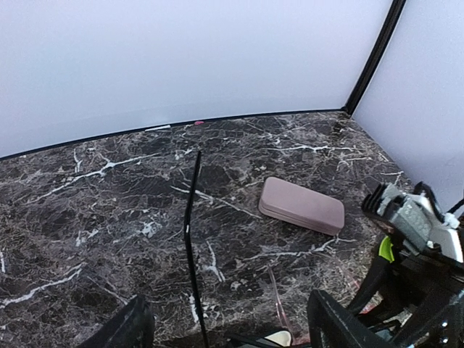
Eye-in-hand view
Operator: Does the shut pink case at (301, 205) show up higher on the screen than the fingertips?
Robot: yes
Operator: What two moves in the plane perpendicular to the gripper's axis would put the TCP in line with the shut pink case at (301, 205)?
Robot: 129 millimeters right / 136 millimeters down
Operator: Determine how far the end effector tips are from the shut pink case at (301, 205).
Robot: 359 millimeters
